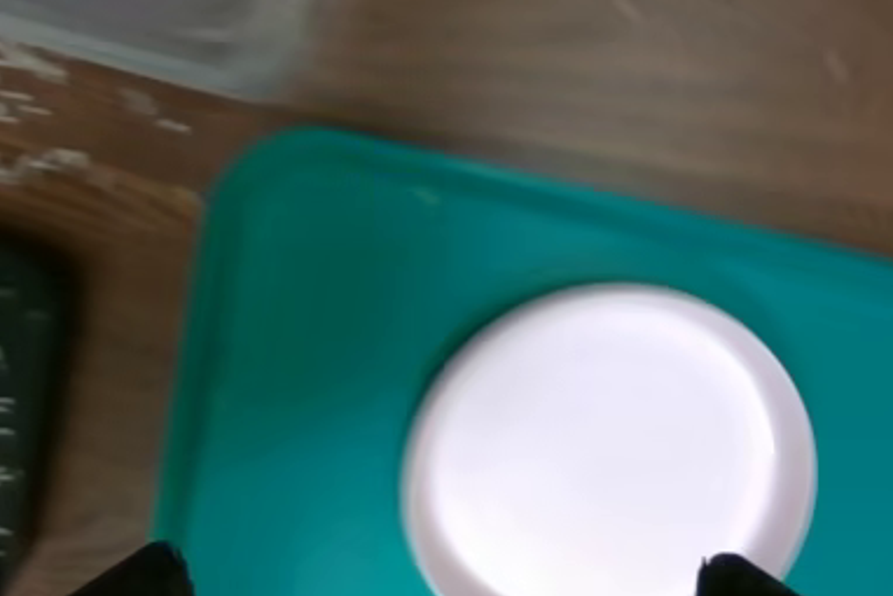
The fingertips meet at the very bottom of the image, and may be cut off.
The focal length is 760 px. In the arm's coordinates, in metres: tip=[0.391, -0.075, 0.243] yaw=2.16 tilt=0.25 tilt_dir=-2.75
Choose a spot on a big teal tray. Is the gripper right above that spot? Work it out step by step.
Big teal tray: pixel (379, 244)
Spot straight below the gripper: (420, 274)
Offset right in the image: about -0.019 m
Offset up in the image: about 0.014 m
Image right, in the arm's axes = (cos(yaw), sin(yaw)) = (cos(2.16), sin(2.16)) = (-0.556, 0.831)
Image up, in the arm's axes = (-sin(yaw), cos(yaw)) = (-0.831, -0.556)
Move = offset right * image right + offset up * image up = -0.019 * (-0.556, 0.831) + 0.014 * (-0.831, -0.556) = (-0.001, -0.024) m
Target = tip + move = (0.391, -0.075) + (-0.001, -0.024) = (0.390, -0.099) m
Length of the move = sqrt((-0.001)^2 + (-0.024)^2) = 0.024 m
Lined up (within 0.02 m)? 0.024 >= 0.02, so no
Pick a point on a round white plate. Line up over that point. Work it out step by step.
Round white plate: pixel (613, 440)
Spot straight below the gripper: (420, 274)
Offset right in the image: about 0.090 m
Offset up in the image: about -0.077 m
Image right, in the arm's axes = (cos(yaw), sin(yaw)) = (cos(2.16), sin(2.16)) = (-0.556, 0.831)
Image up, in the arm's axes = (-sin(yaw), cos(yaw)) = (-0.831, -0.556)
Move = offset right * image right + offset up * image up = 0.090 * (-0.556, 0.831) + (-0.077) * (-0.831, -0.556) = (0.014, 0.118) m
Target = tip + move = (0.391, -0.075) + (0.014, 0.118) = (0.405, 0.043) m
Length of the move = sqrt(0.014^2 + 0.118^2) = 0.119 m
Already lined up (within 0.02 m)? 0.119 >= 0.02, so no
